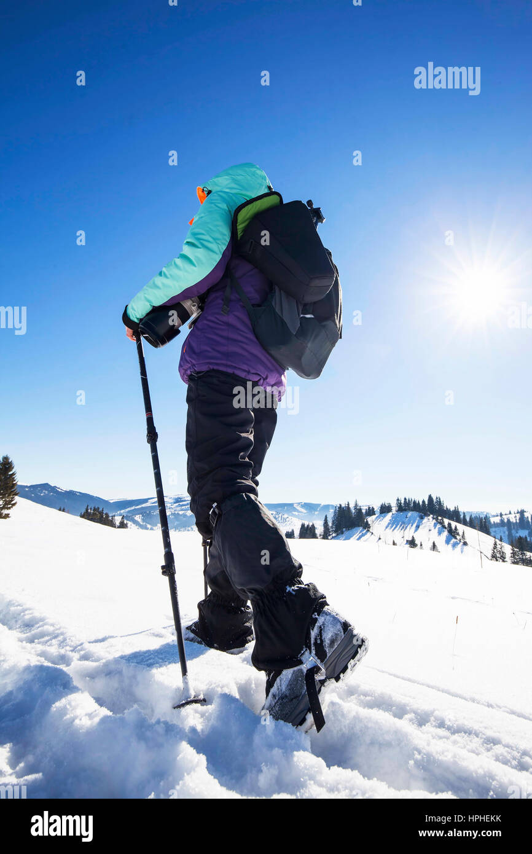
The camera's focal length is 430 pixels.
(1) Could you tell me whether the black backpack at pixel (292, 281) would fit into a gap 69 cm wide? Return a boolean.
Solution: true
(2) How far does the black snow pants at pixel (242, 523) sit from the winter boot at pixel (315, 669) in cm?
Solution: 34.4
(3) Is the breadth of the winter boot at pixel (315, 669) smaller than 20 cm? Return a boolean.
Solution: true
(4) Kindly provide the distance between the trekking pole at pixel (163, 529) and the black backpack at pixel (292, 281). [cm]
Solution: 77.3
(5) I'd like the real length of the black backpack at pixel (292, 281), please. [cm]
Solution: 53.7
